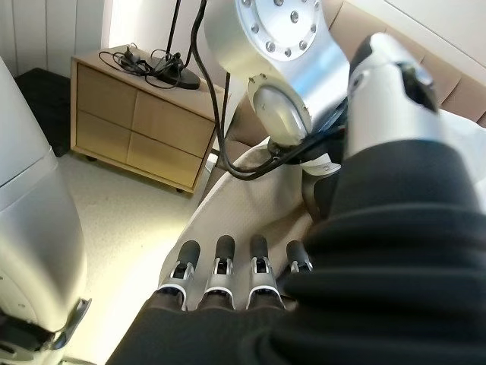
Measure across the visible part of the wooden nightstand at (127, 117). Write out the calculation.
True span ≈ 42.5 cm
Edge pixels: (71, 102), (212, 140)
Span in pixels = √((212 − 71)² + (140 − 102)²) = 146 px
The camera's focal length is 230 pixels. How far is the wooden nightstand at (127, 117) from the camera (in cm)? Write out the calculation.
Depth = focal length × true span ÷ span in pixels = 230 × 42.5 ÷ 146 = 67.0 cm
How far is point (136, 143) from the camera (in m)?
0.751
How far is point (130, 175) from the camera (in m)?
0.824
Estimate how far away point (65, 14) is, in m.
0.821
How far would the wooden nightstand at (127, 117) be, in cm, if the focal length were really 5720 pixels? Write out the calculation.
Depth = focal length × true span ÷ span in pixels = 5720 × 42.5 ÷ 146 = 1665.1 cm
